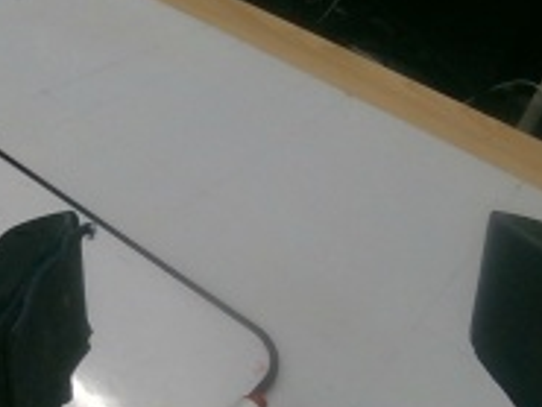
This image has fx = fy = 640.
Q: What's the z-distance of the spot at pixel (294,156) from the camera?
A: About 359 millimeters
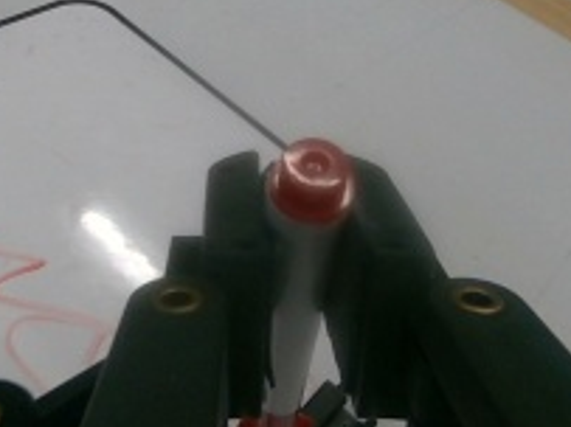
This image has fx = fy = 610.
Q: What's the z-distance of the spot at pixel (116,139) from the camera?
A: About 227 millimeters
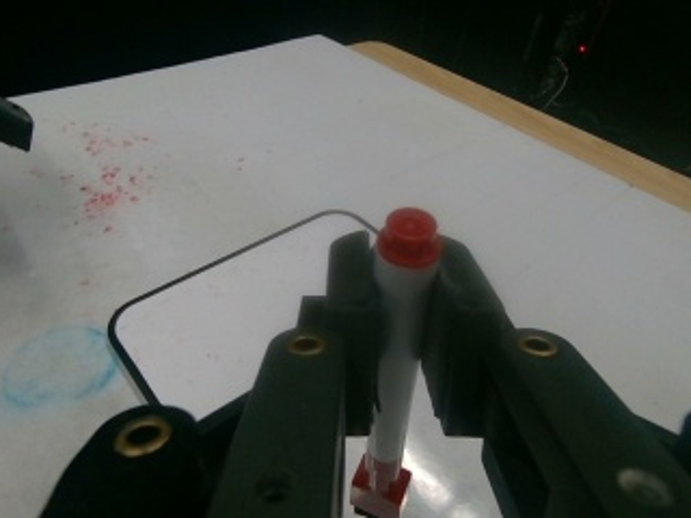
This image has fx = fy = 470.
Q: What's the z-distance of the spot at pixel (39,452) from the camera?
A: About 188 millimeters
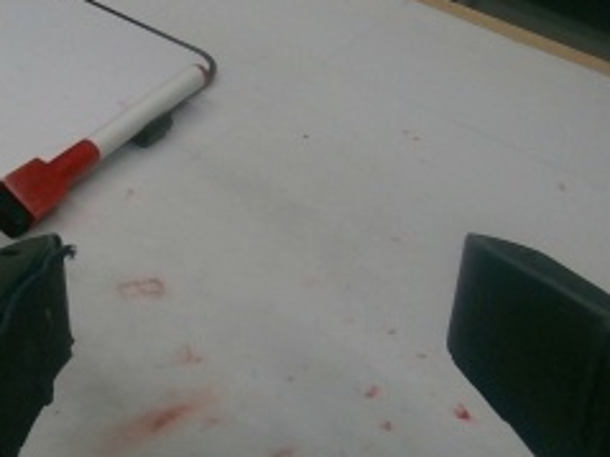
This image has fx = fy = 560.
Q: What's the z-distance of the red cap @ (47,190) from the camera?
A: About 174 millimeters
